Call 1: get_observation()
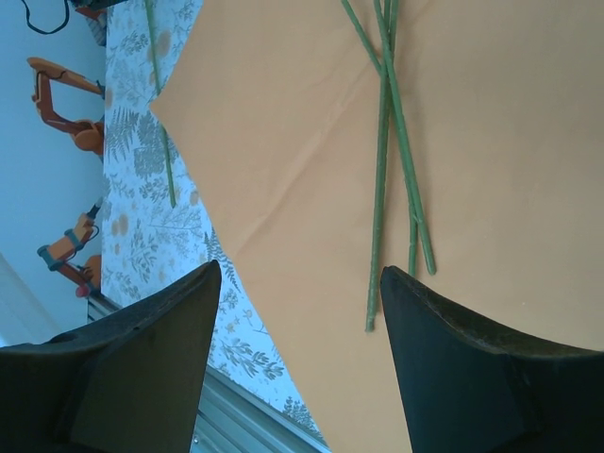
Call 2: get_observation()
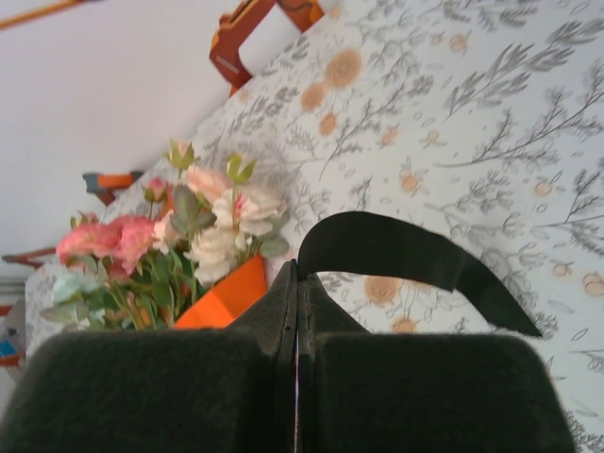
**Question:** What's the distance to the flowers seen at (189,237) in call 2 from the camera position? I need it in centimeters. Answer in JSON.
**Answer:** {"estimate_cm": 39.4}

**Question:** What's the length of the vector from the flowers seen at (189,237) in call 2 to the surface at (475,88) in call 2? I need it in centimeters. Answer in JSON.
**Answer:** {"estimate_cm": 30.0}

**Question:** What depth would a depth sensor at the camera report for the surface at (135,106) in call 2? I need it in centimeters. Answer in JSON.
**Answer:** {"estimate_cm": 45.3}

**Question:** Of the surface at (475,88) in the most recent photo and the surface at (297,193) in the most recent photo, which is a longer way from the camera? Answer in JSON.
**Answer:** {"estimate": "surface at (297,193) in the most recent photo"}

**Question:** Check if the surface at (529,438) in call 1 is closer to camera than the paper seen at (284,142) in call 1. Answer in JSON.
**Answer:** {"estimate": true}

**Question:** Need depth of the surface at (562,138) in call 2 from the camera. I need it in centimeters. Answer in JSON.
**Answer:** {"estimate_cm": 24.4}

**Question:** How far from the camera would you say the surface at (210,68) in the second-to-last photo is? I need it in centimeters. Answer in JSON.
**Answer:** {"estimate_cm": 45.6}

